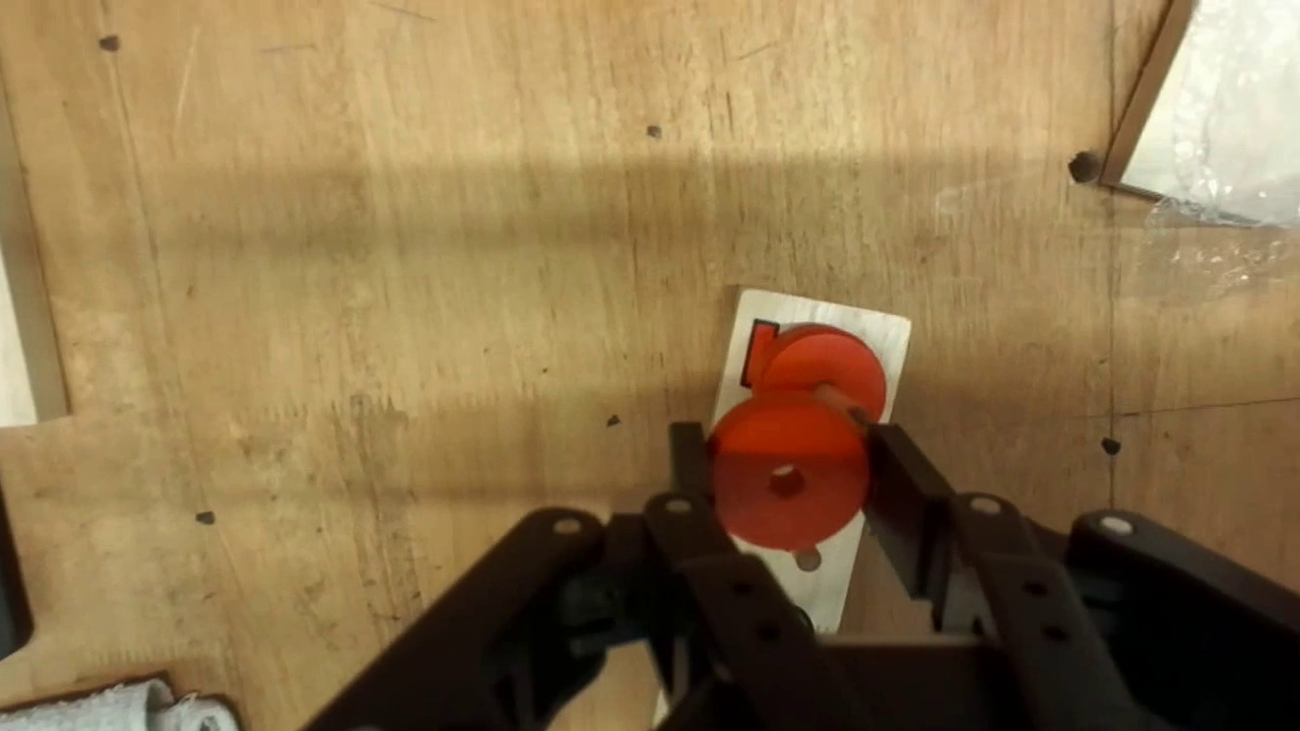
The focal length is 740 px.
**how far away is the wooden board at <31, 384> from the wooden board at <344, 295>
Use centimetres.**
10.0 cm.

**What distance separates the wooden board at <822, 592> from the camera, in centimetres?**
24.3 cm.

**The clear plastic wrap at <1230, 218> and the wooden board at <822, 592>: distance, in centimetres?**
15.9 cm.

